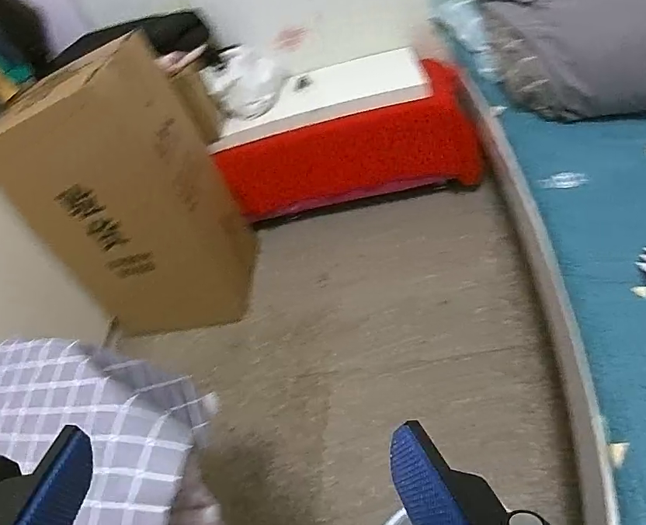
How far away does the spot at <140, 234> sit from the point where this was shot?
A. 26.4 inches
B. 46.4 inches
B.

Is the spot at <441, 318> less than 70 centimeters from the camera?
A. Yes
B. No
B.

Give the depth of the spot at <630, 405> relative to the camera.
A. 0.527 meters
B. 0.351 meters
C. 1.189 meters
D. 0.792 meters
A.

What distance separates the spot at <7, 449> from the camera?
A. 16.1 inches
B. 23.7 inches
A.

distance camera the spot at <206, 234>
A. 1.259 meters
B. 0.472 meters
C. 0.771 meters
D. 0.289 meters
A.

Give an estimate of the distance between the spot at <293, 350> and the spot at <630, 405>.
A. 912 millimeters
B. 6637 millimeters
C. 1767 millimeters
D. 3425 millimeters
A.

